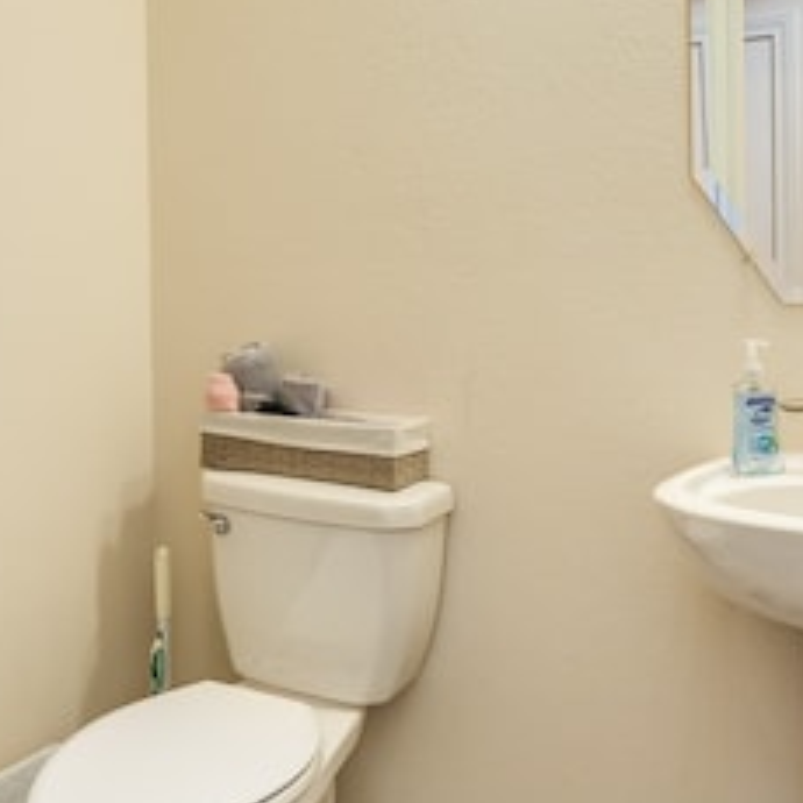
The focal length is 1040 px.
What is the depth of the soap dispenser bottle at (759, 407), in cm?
144.4
